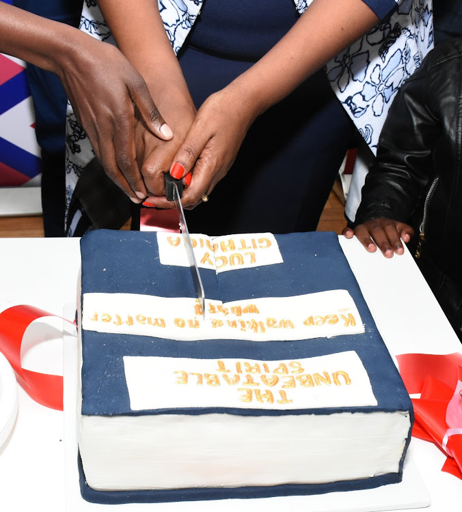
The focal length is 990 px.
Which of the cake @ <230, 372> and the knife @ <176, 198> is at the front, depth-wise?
cake
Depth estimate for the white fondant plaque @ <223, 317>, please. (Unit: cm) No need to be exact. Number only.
106
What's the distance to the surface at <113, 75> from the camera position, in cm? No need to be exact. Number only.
124
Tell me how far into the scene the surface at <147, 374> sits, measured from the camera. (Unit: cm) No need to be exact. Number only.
97
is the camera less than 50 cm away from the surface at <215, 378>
no
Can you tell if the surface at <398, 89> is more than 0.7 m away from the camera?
yes
